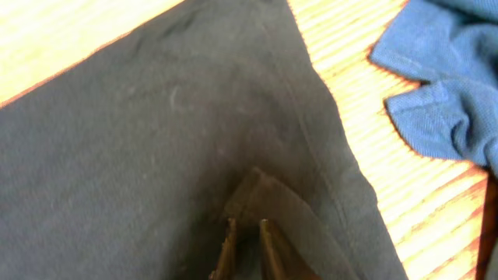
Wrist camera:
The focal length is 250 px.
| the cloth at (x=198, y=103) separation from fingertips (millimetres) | 74 |
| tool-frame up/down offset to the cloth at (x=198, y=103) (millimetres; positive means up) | 31 |
